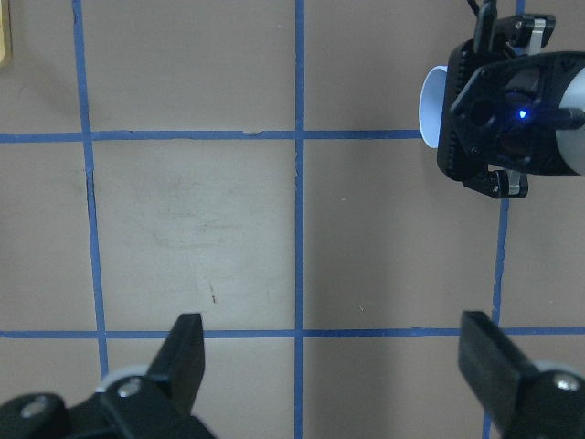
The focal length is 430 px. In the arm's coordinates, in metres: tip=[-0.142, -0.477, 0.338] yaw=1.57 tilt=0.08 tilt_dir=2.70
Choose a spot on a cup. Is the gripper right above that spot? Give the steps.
Cup: pixel (430, 103)
Going straight down, the gripper lands at: (307, 210)
Offset right in the picture ≈ 0.125 m
Offset up in the picture ≈ 0.114 m
Picture right, in the arm's axes = (cos(yaw), sin(yaw)) = (cos(1.57), sin(1.57)) = (0.001, 1.000)
Picture up, in the arm's axes = (-sin(yaw), cos(yaw)) = (-1.000, 0.001)
Move = offset right · picture right + offset up · picture up = 0.125 · (0.001, 1.000) + 0.114 · (-1.000, 0.001) = (-0.114, 0.125) m
Goal = tip + move = (-0.142, -0.477) + (-0.114, 0.125) = (-0.256, -0.352) m
Length of the move = √((-0.114)² + 0.125²) = 0.169 m
Lined up (within 0.02 m)? 0.169 ≥ 0.02, so no
